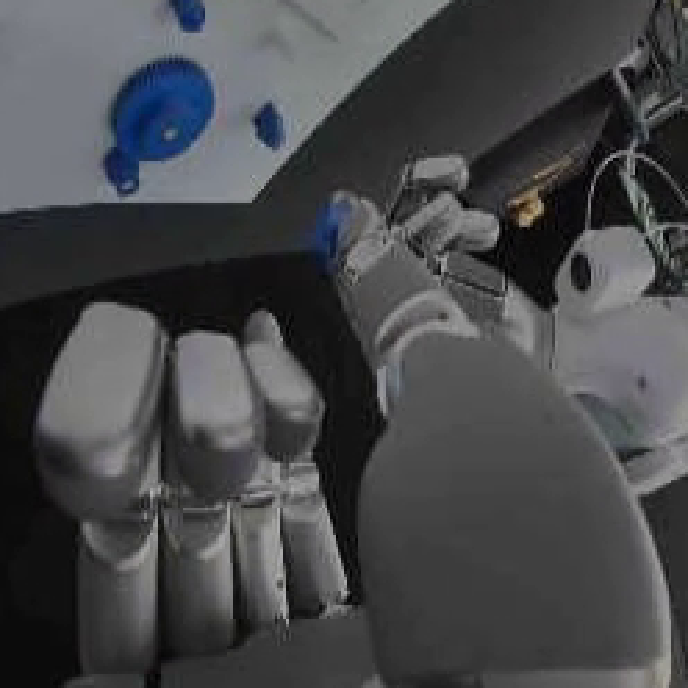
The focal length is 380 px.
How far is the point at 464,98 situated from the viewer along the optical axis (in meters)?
0.404

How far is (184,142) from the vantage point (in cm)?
20.6

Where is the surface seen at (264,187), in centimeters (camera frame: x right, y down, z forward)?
(-8.0, -12.9, 36.6)

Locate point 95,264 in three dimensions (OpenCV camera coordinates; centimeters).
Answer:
(-22.1, -6.1, 29.1)

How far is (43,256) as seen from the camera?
0.759ft

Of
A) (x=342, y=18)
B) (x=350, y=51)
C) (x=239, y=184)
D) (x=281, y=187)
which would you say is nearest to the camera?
(x=342, y=18)

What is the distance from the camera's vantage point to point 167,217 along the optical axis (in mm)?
309

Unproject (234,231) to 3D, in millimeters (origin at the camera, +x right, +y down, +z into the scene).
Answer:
(-125, -105, 414)

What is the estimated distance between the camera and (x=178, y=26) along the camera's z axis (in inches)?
6.10

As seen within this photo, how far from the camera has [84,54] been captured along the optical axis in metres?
0.133

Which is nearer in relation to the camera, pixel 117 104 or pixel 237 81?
pixel 117 104

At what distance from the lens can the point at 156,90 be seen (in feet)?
0.548

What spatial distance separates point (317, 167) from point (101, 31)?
27.8 cm

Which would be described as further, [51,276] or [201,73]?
[51,276]

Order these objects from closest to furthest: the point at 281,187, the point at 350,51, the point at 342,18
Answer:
1. the point at 342,18
2. the point at 350,51
3. the point at 281,187

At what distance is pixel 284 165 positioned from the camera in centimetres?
35.0

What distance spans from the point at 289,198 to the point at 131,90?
0.878 feet

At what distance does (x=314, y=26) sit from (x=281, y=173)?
0.536 feet

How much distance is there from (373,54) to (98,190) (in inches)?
8.34

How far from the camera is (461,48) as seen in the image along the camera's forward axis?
12.04 inches

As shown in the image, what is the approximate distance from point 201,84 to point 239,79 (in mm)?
38

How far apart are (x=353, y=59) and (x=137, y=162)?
0.536ft
